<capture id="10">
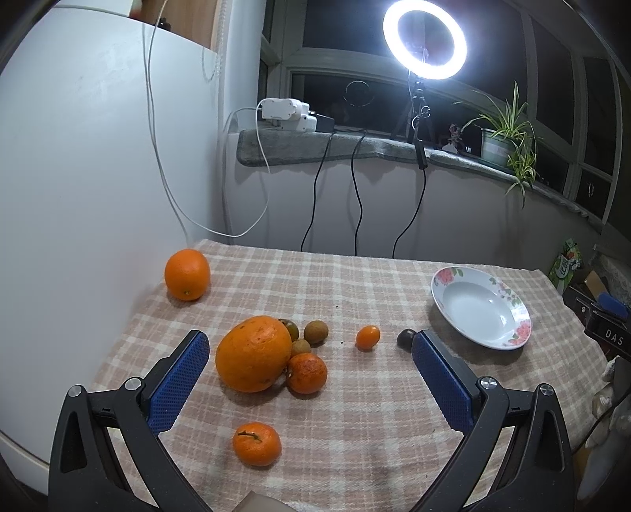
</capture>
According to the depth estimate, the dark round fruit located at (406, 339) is 251 millimeters from the camera.
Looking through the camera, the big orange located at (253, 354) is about 172 millimeters away.
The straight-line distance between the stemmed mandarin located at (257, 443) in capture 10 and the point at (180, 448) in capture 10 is 77 millimeters.
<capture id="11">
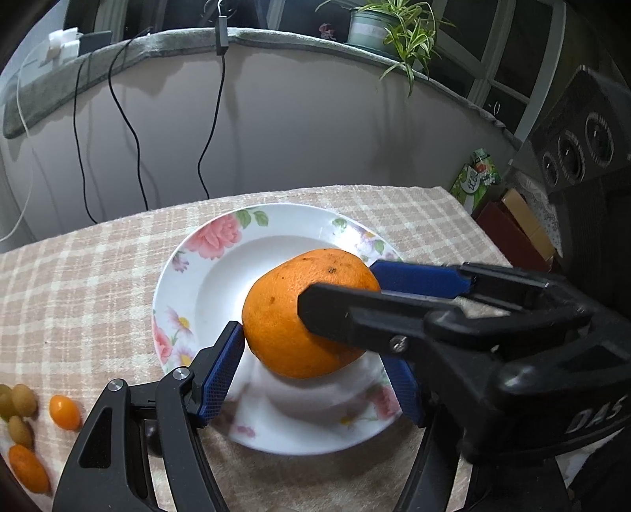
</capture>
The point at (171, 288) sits 130 millimeters from the camera.
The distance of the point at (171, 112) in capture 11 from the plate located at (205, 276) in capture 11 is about 304 millimeters.
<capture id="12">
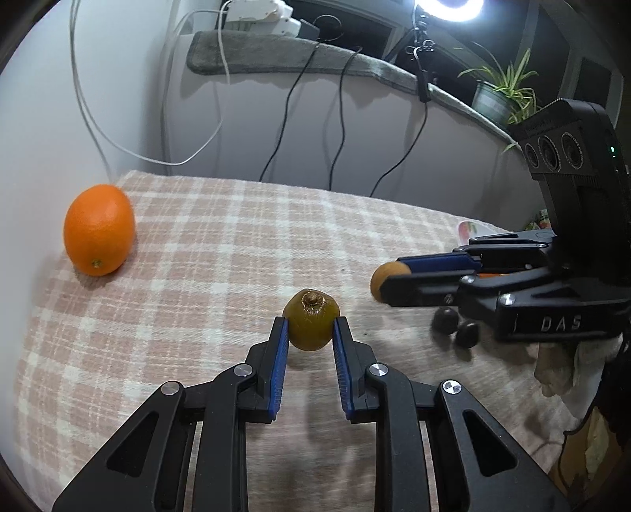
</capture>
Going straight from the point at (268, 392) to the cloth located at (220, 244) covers 147 millimeters.
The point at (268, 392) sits 71 millimeters from the camera.
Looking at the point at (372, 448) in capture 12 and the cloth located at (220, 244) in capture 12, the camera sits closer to the point at (372, 448) in capture 12.
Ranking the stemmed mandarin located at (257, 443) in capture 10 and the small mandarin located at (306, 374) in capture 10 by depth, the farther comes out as the small mandarin.
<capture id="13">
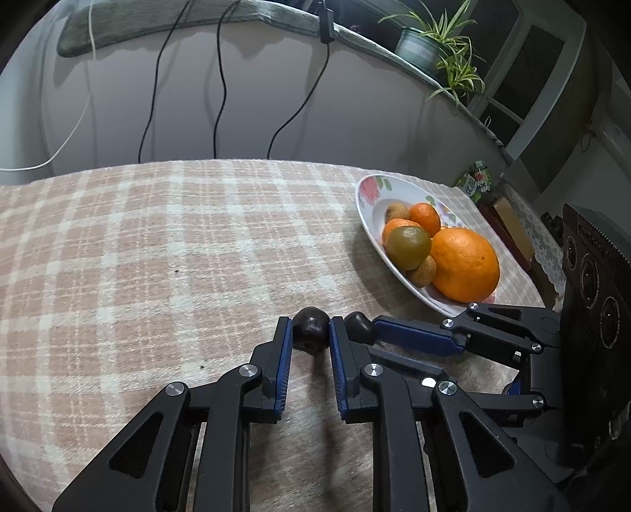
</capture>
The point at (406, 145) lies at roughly 553 millimeters from the camera.
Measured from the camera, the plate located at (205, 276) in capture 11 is 153 millimeters away.
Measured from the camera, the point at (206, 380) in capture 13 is 103 millimeters away.
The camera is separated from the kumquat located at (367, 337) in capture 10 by 247 millimeters.
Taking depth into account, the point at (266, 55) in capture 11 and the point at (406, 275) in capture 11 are 369 millimeters apart.
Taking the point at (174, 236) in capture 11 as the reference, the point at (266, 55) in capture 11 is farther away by 68 millimeters.
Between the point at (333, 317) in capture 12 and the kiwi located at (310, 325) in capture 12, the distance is 13 millimeters.
